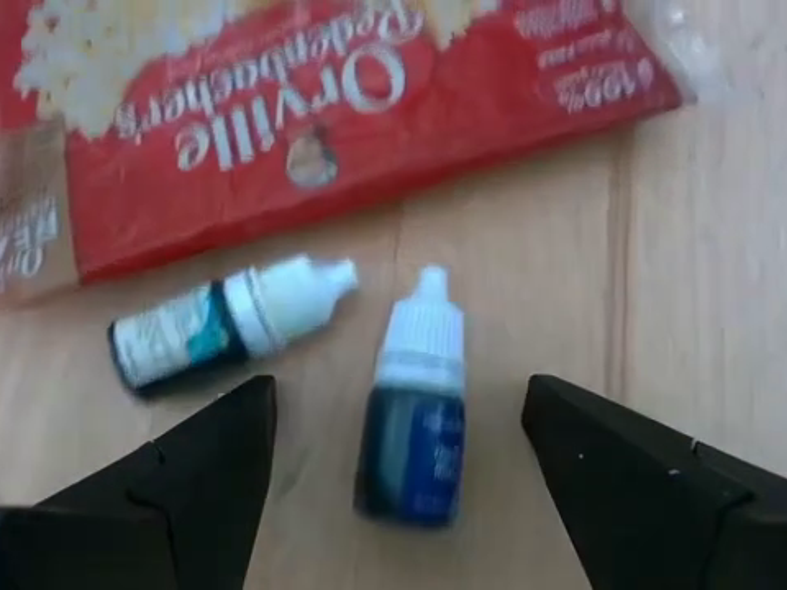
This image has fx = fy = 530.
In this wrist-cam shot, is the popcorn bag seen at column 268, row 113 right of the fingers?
nope

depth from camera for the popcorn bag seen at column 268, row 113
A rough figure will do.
11 cm

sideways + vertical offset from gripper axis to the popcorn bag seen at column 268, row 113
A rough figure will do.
3 cm to the left; 5 cm up

